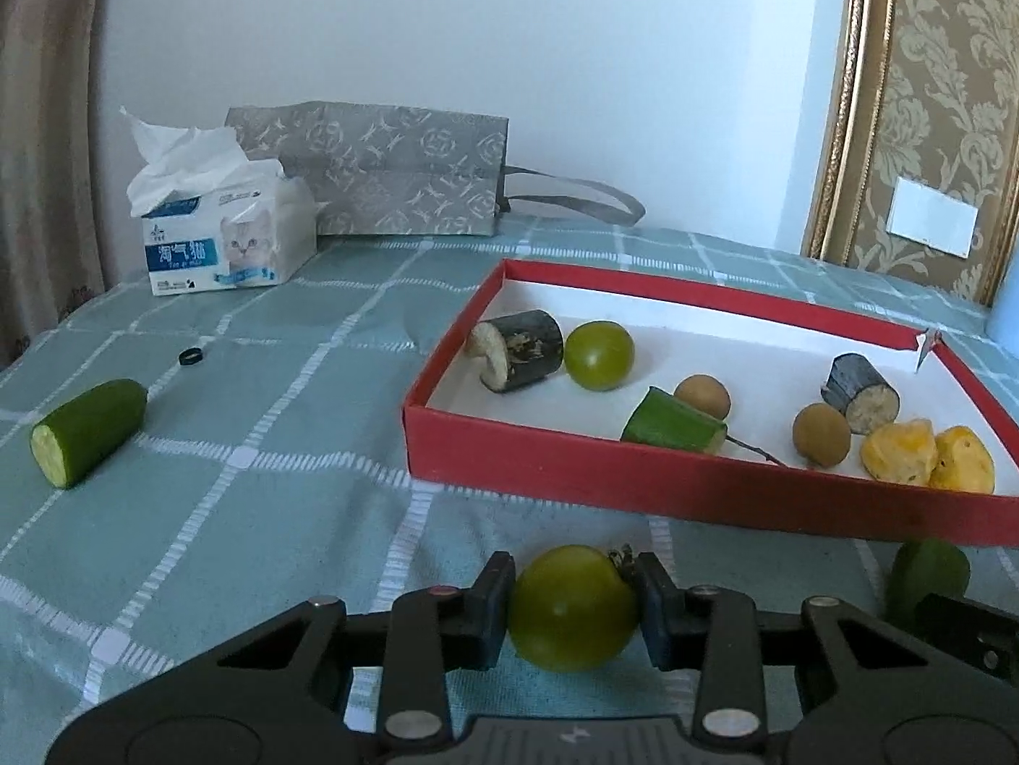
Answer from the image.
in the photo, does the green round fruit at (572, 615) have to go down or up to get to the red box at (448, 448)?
up
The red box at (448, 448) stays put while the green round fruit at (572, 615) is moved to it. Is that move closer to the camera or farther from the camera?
farther
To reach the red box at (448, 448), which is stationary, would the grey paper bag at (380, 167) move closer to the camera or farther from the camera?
closer
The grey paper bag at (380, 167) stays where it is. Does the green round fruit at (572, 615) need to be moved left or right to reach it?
left
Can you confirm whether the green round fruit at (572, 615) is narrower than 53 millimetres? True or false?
true
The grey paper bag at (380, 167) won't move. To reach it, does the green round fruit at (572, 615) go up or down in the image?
up
